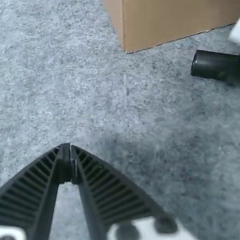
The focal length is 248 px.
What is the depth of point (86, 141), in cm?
17.7
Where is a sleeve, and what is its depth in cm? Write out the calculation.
Pixel: (210, 65)
Edges: (211, 78), (216, 52)
Apparent span = √((216 − 211)² + (78 − 52)²) = 26 px
Actual span ≈ 1.8 cm
Distance from the camera = focal length × actual span ÷ apparent span = 248 × 1.8 ÷ 26 = 17.2 cm
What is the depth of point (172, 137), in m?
0.168
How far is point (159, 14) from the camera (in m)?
0.170
